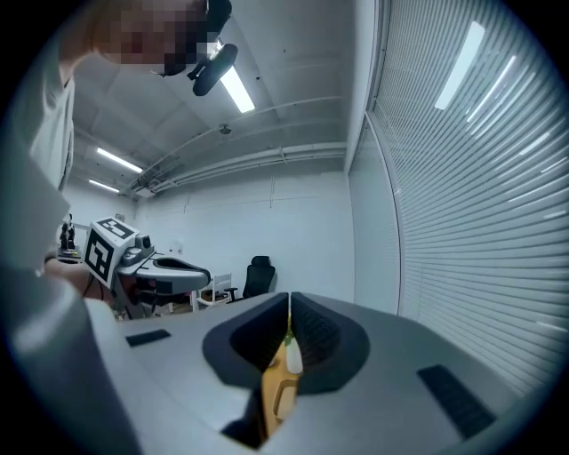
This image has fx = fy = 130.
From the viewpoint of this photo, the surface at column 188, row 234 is 290 centimetres away.
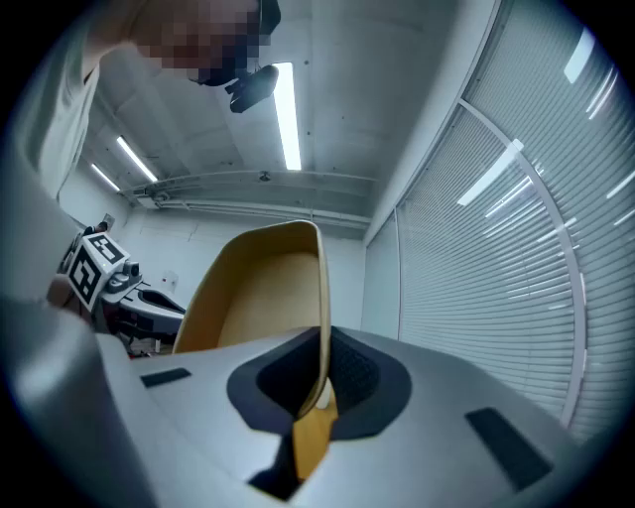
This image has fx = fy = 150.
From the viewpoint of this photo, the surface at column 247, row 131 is 205 centimetres away.
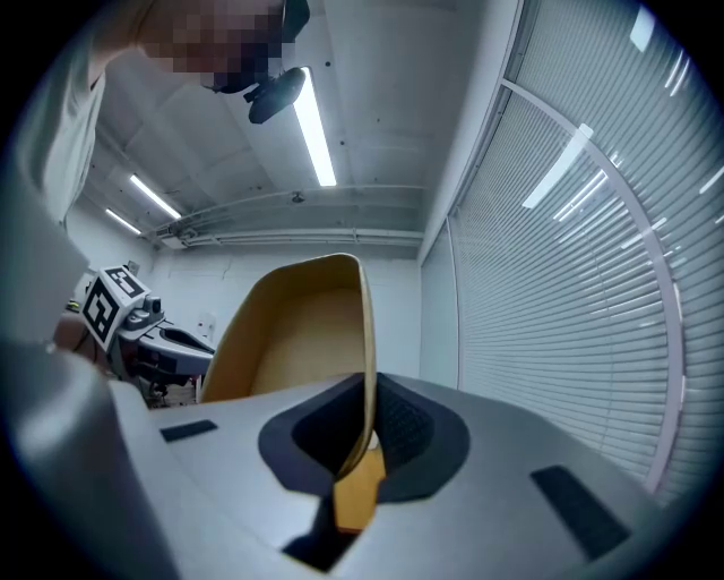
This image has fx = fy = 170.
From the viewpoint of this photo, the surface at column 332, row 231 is 243 centimetres away.
